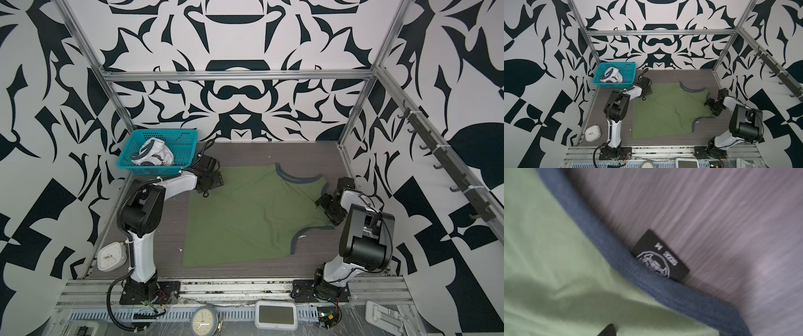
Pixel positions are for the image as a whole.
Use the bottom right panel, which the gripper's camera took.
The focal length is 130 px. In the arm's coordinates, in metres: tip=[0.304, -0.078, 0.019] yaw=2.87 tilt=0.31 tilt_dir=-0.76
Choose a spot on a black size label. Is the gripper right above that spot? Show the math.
Black size label: pixel (662, 257)
Spot straight below the gripper: (673, 329)
Error right in the image ~ -0.011 m
Error up in the image ~ 0.049 m
Image right, in the arm's axes = (cos(yaw), sin(yaw)) = (cos(2.87), sin(2.87)) = (-0.963, 0.268)
Image up, in the arm's axes = (-sin(yaw), cos(yaw)) = (-0.268, -0.963)
Move = error right * image right + error up * image up = -0.011 * (-0.963, 0.268) + 0.049 * (-0.268, -0.963) = (-0.003, -0.050) m
Goal = tip + move = (0.304, -0.078) + (-0.003, -0.050) = (0.301, -0.128) m
Distance to move = sqrt((-0.003)**2 + (-0.050)**2) = 0.050 m
Lined up (within 0.02 m)? 0.050 >= 0.02, so no
